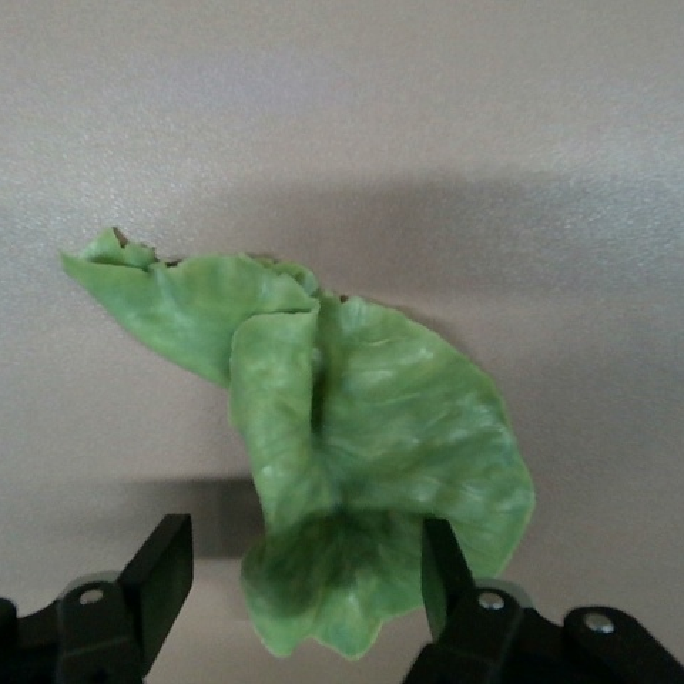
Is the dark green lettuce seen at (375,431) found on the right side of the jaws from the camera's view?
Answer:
Yep.
